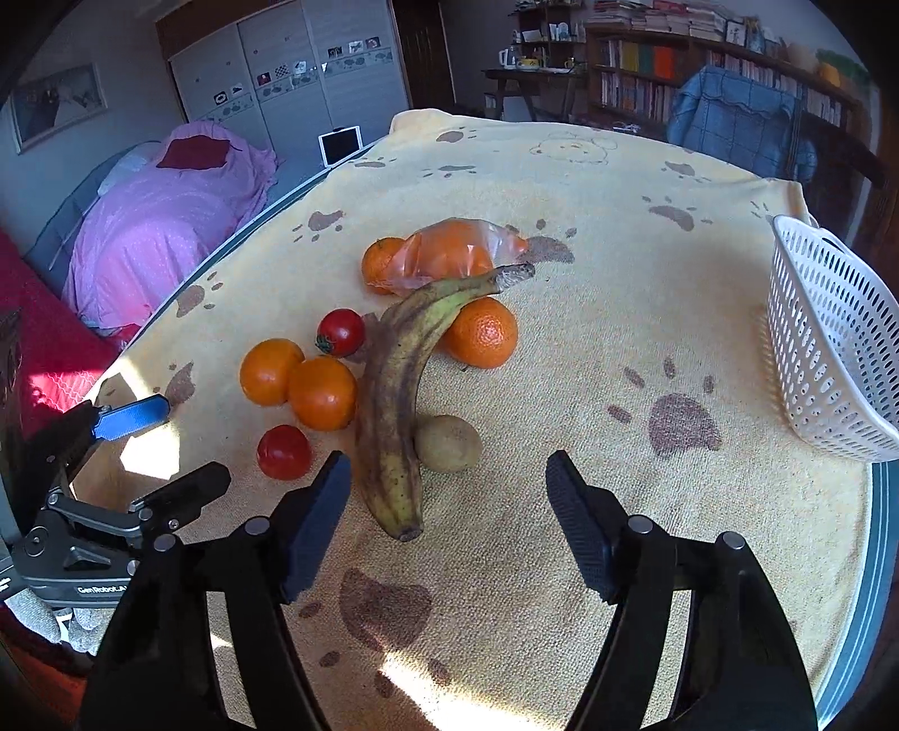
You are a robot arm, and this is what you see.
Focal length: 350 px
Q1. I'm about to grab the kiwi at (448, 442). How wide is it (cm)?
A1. 3 cm.

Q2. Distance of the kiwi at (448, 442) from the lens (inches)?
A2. 6 in.

